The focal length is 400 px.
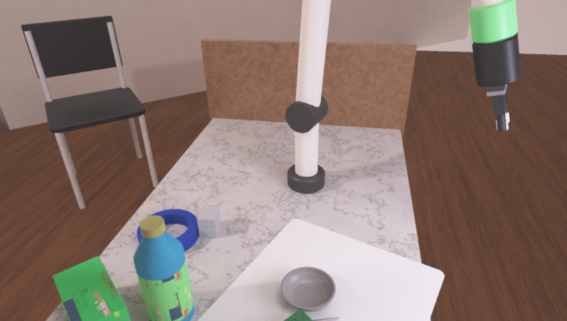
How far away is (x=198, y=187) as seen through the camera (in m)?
0.882

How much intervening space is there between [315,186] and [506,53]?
16.98 inches

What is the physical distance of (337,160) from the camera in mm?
975

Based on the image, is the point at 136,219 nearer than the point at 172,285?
No

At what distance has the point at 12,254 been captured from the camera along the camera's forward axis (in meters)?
1.765

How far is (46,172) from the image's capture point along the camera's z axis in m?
2.373

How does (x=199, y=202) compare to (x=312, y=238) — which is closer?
(x=312, y=238)

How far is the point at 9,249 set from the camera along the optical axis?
5.879ft

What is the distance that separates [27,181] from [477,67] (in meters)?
2.459

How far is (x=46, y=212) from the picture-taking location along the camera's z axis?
2025 millimetres

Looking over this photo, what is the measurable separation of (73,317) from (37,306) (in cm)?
126.8

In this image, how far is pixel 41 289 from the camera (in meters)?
1.589

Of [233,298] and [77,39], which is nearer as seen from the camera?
[233,298]

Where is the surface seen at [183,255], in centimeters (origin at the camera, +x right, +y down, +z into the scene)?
(-13.5, 12.8, 53.6)

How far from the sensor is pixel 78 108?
2.016 metres

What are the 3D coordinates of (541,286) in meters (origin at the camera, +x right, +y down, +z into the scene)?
(1.013, 0.494, 1.562)

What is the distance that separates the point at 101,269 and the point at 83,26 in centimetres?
186.5
